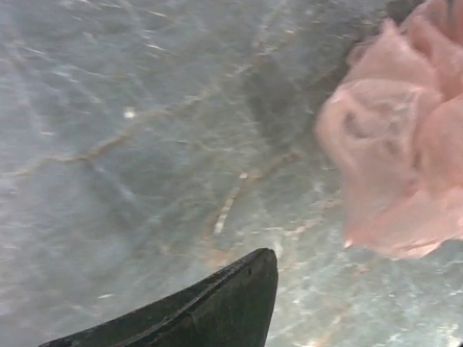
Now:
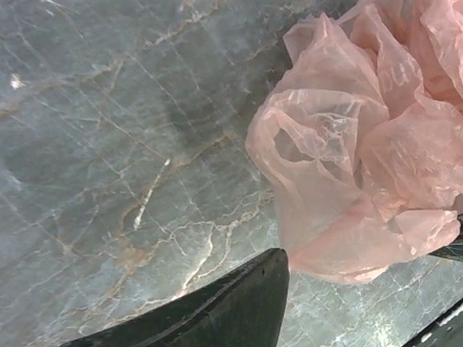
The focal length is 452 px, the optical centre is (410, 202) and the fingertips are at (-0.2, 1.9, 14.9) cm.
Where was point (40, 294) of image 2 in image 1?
[145, 286]
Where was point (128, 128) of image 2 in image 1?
[212, 148]
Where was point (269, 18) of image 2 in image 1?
[330, 46]
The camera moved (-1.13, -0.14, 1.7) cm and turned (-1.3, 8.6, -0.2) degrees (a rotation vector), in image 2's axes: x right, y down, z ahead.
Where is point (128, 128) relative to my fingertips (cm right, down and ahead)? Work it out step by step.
In image 1: (212, 148)
Lens distortion: small
With the camera's turn undone = (212, 148) rotated by (1.3, -8.6, 0.2) degrees = (124, 132)
Shift in x = 124 - 128 = -4 px, too small to triangulate
Depth ≈ 18.4 cm
Right of the camera = (x - centre x) * depth / focal length = (128 - 410) * 18.4 / 452 = -11.5 cm
Down from the camera = (y - centre y) * depth / focal length = (128 - 202) * 18.4 / 452 = -3.0 cm
Offset = (right, down, depth) - fingertips = (-11.5, -3.0, 18.4) - (-0.2, 1.9, 14.9) = (-11.3, -4.9, 3.5) cm
Would the fingertips close on that exact spot? no
